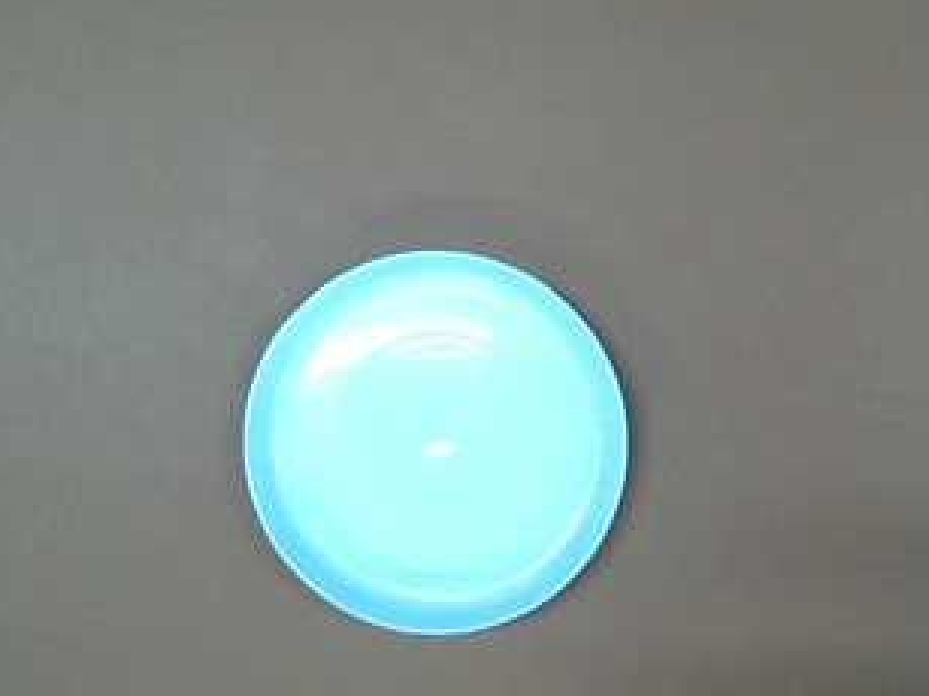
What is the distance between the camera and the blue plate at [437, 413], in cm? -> ~57.9 centimeters
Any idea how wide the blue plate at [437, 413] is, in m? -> ~0.186 meters
